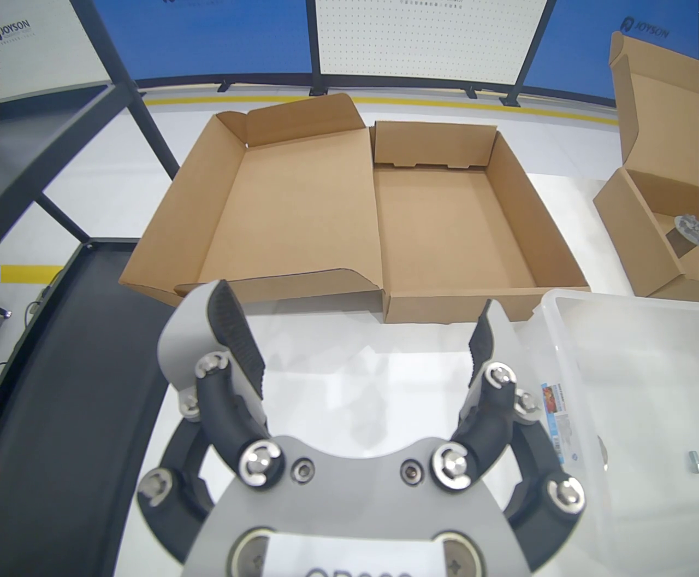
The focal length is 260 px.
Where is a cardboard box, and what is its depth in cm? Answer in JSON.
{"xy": [280, 203], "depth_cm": 34.3}
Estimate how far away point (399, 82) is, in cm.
156.6
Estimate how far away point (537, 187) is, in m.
0.44
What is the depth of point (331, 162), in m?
0.37
